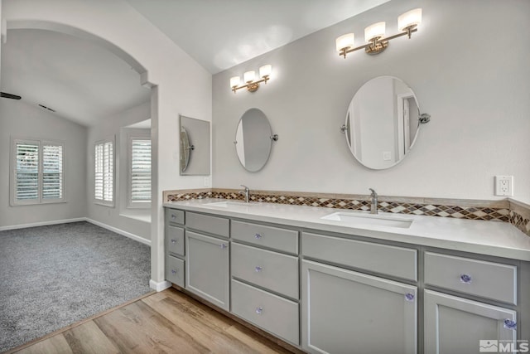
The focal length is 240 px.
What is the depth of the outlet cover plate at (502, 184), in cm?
143.7
